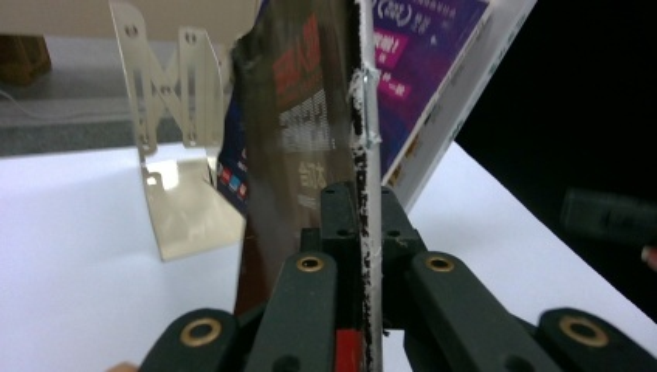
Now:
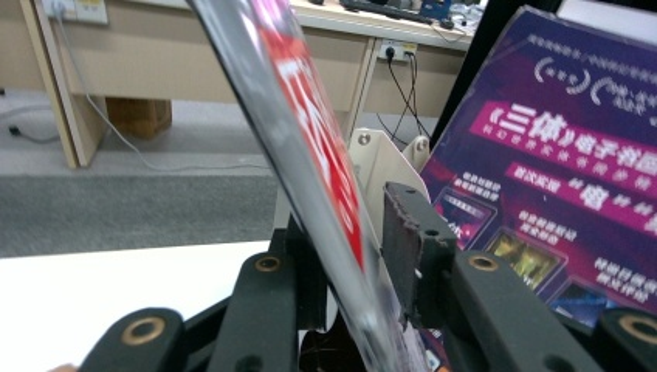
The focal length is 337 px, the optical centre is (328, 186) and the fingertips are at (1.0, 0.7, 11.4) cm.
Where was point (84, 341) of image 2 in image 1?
out of view
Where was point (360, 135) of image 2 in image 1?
[186, 33]
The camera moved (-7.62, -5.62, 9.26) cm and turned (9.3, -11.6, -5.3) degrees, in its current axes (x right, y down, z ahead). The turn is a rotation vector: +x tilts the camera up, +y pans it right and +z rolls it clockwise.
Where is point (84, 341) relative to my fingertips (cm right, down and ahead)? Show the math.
Same point in image 1: out of view, so can't triangulate
Depth by eye ≈ 23.9 cm
Right of the camera ≈ -17.5 cm
Down from the camera ≈ 11.2 cm
From the fingertips = (right, down, depth) - fingertips = (-17.5, 11.2, 23.9) - (1.0, 0.7, 11.4) = (-18.5, 10.5, 12.5) cm
Between the fingers? no
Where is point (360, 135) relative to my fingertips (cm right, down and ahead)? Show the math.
Same point in image 1: (186, 33)
Lens distortion: small
Corrected for the turn = (186, 33) rotated by (-9.3, 11.6, 5.3) degrees = (277, 93)
Shift in x = 277 - 360 = -83 px
Pixels from centre = 277 - 328 = -51 px
Depth = (focal length · move right - pixels from centre · move ahead) / shift = (337 · (-7.62) - (-51) · 9.26) / (-83) = (-2567.94 - (-472.26)) / (-83) = -2095.68 / (-83) = 25.2 cm
Right of the camera = (x - centre x) · depth / focal length = (360 - 328) · 25.2 / 337 = 2.4 cm
Down from the camera = (y - centre y) · depth / focal length = (135 - 186) · 25.2 / 337 = -3.8 cm
From the fingertips = (right, down, depth) - fingertips = (2.4, -3.8, 25.2) - (1.0, 0.7, 11.4) = (1.4, -4.5, 13.8) cm
Between the fingers? no
